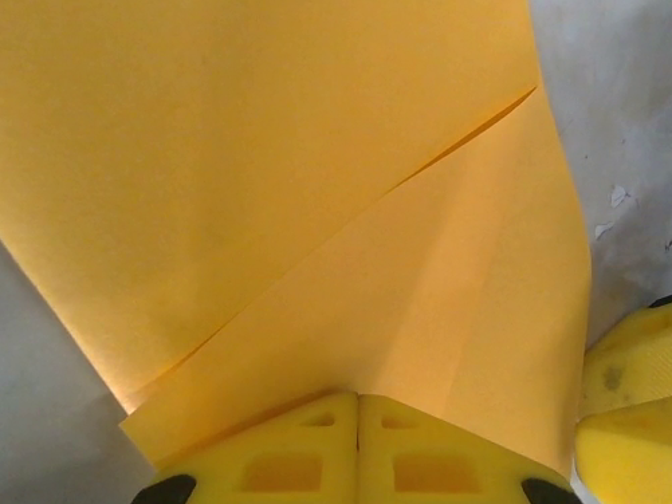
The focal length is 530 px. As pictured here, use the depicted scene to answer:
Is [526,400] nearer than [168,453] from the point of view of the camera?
No

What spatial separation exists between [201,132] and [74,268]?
23 mm

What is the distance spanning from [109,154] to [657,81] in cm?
14.3

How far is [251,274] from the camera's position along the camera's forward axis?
3.05 inches

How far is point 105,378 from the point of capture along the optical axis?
69 mm

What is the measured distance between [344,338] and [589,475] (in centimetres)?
7.0

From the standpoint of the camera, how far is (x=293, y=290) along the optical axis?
8.2 cm

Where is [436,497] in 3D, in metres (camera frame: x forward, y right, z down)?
(0.061, 0.012, 0.028)

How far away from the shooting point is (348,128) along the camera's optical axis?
8.2 cm

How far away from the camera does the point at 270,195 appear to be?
76 millimetres

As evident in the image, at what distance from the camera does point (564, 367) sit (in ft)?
0.44

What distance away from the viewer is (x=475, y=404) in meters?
0.12

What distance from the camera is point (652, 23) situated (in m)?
0.13

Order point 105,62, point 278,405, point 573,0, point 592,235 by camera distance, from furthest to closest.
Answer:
point 592,235 → point 573,0 → point 278,405 → point 105,62

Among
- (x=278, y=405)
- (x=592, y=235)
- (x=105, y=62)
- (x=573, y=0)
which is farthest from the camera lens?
(x=592, y=235)

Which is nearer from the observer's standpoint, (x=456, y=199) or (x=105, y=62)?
(x=105, y=62)

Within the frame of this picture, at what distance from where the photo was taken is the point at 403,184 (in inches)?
3.57

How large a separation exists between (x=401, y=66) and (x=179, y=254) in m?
0.05

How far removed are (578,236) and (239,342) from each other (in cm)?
9.1

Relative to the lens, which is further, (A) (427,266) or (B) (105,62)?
(A) (427,266)

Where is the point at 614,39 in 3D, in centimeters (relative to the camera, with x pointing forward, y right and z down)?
(12.2, 6.7, -5.1)

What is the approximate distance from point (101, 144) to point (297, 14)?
0.03 m

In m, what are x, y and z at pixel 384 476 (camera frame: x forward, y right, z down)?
(0.066, 0.006, 0.028)
